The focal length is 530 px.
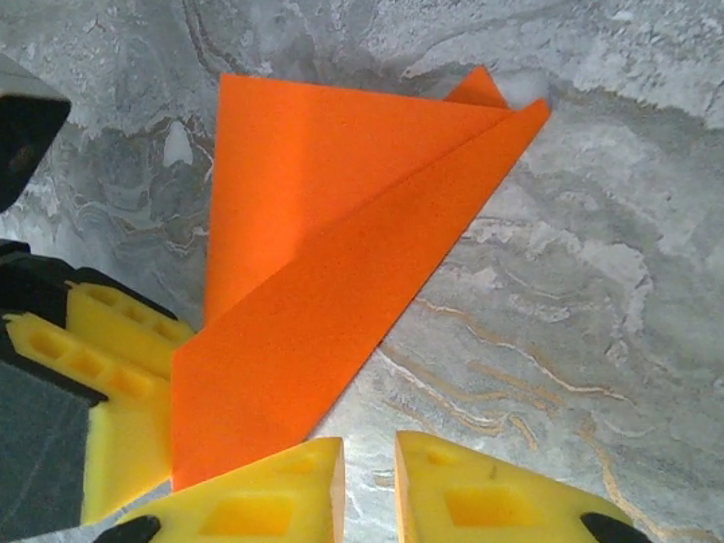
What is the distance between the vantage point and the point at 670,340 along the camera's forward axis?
0.096 metres

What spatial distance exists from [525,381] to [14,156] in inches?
5.96

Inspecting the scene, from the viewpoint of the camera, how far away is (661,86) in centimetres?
9.5

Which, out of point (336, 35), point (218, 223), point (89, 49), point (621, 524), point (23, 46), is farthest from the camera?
point (23, 46)

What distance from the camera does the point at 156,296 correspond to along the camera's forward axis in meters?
0.218

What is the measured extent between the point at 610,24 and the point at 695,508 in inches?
3.61

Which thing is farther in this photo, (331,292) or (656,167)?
(331,292)

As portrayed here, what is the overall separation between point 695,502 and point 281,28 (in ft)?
0.525

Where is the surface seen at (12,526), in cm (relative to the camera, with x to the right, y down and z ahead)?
(-8.9, 6.5, 13.4)

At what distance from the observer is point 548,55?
10.8cm

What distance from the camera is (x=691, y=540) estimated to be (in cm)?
9.5

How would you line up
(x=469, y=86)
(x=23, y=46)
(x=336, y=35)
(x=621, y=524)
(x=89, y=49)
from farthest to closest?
(x=23, y=46)
(x=89, y=49)
(x=336, y=35)
(x=469, y=86)
(x=621, y=524)

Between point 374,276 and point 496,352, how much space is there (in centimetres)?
3.6

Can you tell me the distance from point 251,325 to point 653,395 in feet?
0.316

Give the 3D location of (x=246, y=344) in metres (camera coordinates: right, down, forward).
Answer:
(-0.032, 0.020, 0.145)

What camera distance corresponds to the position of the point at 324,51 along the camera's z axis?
15.0cm

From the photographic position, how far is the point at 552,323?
0.110m

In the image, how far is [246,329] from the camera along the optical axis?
14.4cm

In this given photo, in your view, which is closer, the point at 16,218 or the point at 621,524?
the point at 621,524

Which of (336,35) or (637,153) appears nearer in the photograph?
(637,153)

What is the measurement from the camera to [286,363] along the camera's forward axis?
14.7 cm

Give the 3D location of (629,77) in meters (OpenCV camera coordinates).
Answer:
(0.051, -0.037, 0.098)

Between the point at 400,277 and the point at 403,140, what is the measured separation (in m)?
0.034
